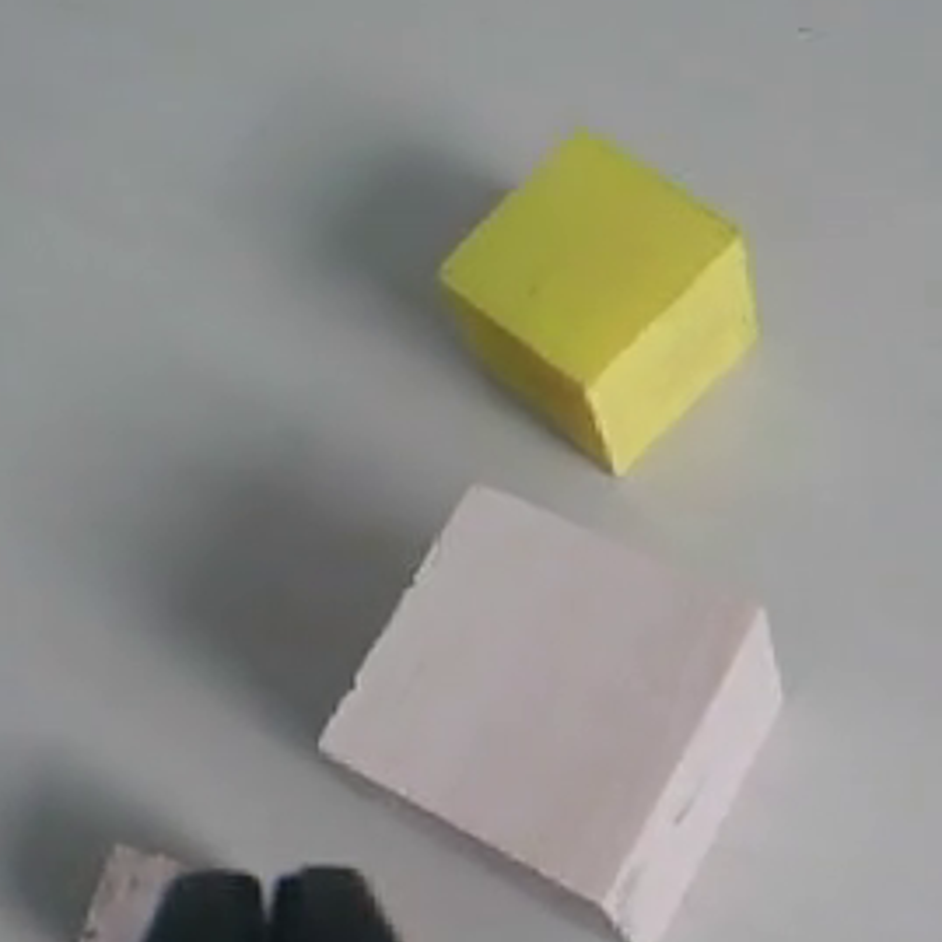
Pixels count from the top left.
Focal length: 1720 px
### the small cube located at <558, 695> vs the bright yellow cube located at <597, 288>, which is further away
the bright yellow cube

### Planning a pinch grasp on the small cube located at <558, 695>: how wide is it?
4.1 in

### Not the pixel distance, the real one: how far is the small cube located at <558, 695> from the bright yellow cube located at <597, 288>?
4.9 in

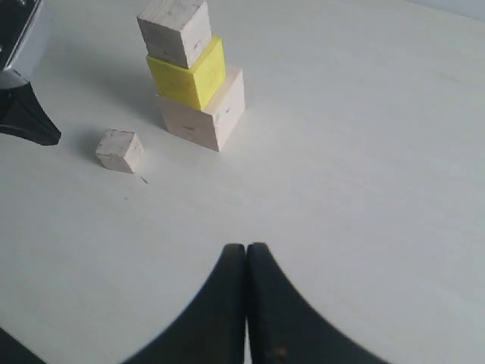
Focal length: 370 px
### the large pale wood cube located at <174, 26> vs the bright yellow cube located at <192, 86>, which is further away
the bright yellow cube

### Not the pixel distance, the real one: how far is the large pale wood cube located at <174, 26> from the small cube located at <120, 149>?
7.2 in

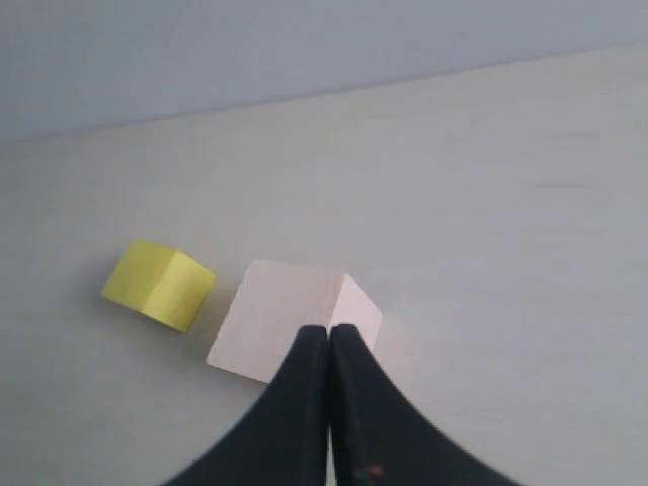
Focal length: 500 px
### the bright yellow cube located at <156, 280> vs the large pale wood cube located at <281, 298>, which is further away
the bright yellow cube

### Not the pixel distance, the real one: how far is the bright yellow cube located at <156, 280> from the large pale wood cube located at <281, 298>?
5.7 in

